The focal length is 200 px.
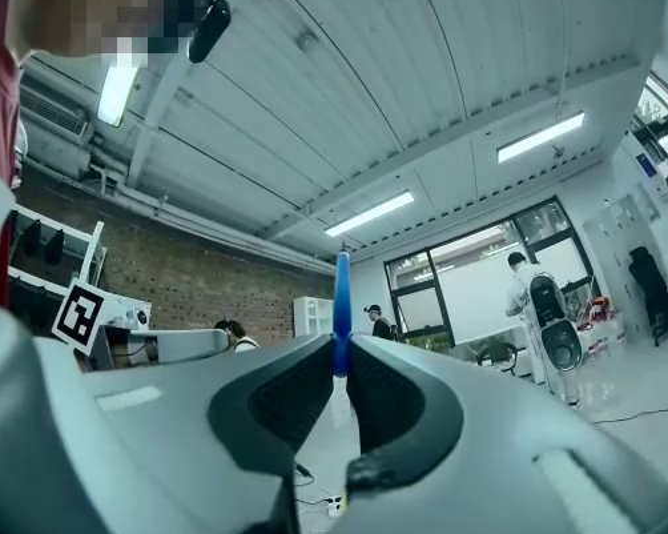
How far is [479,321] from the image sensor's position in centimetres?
282.2

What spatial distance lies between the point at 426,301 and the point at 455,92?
317.5 cm

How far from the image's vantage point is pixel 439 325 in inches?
126.00

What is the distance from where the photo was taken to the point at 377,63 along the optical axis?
0.947m

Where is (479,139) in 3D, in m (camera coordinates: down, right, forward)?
(-1.330, 1.584, 1.568)

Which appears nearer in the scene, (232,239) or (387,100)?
(387,100)

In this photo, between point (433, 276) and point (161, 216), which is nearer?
point (161, 216)

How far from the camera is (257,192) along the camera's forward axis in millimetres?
2171

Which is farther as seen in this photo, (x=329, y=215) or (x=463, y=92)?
(x=329, y=215)

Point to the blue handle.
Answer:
(341,297)

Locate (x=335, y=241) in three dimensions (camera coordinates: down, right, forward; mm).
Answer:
(-458, 35, 3606)

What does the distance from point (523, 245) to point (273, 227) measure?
4009mm

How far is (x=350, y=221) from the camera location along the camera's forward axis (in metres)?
2.321

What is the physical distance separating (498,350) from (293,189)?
11.175ft

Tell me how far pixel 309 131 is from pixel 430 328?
3479mm

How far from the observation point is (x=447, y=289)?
10.551ft

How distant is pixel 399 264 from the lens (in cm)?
385.2

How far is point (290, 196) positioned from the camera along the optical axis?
2310mm
